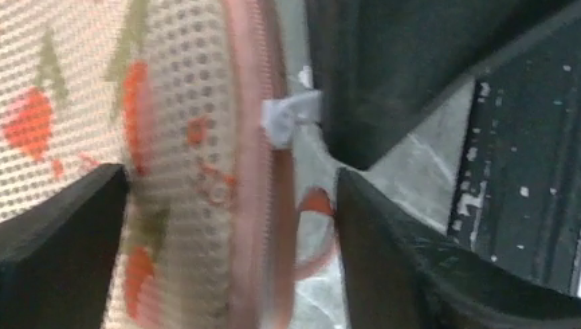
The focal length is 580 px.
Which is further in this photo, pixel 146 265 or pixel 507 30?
pixel 146 265

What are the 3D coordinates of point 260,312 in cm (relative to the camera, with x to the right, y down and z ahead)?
(-0.6, 2.9, 11.9)

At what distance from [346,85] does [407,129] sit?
0.061 feet

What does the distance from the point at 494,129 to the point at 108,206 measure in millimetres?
190

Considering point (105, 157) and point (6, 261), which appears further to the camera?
point (105, 157)

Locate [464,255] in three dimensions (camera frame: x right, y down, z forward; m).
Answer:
(0.027, 0.014, 0.094)

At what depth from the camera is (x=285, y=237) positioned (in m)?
0.123

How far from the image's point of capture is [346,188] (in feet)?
0.425

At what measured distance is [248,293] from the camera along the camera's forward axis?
0.386 feet

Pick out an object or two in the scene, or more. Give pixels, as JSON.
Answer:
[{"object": "mesh", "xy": [48, 27]}]

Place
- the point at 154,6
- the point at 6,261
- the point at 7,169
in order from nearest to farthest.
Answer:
the point at 6,261 < the point at 154,6 < the point at 7,169

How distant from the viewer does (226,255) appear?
0.390 feet

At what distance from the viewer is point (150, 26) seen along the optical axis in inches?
5.03

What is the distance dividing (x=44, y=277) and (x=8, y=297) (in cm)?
1.4

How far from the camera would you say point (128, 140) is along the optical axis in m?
0.139

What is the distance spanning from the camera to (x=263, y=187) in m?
0.114

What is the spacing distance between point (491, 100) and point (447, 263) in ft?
0.622

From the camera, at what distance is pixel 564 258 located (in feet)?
0.892
